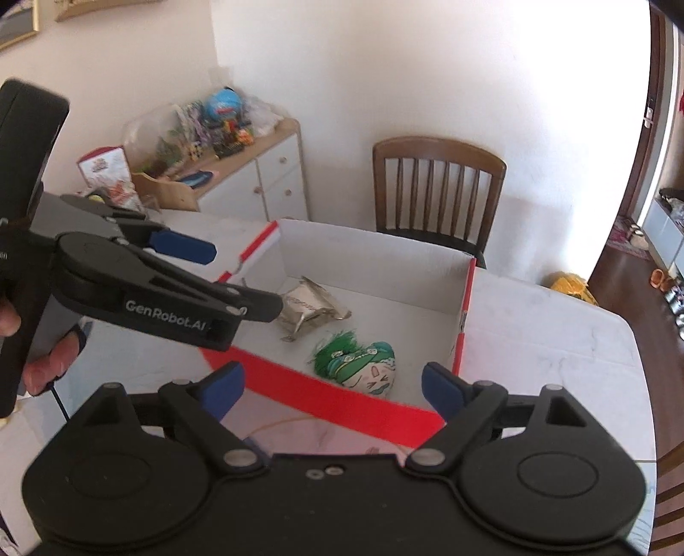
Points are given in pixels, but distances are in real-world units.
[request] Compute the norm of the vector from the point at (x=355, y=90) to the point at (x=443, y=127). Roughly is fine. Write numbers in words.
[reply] Thirty-three centimetres
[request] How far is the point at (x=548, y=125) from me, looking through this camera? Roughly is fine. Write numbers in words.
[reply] Seventy-eight centimetres
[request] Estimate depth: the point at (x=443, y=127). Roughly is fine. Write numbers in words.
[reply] Ninety-five centimetres
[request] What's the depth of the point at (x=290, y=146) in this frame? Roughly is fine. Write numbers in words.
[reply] One hundred eleven centimetres
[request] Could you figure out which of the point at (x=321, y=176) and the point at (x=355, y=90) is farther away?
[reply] The point at (x=321, y=176)
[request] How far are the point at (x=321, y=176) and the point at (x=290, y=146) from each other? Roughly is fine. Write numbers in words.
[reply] Twenty centimetres
